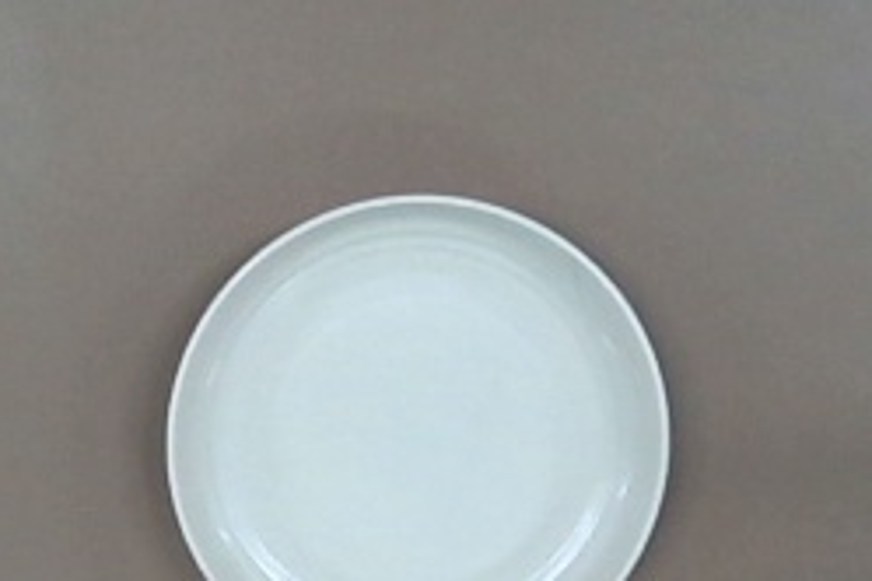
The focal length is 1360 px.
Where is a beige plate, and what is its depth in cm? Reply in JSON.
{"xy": [418, 442], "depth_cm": 55.4}
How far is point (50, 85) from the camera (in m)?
0.526
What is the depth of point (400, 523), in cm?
56.0
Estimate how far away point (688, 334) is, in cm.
55.0
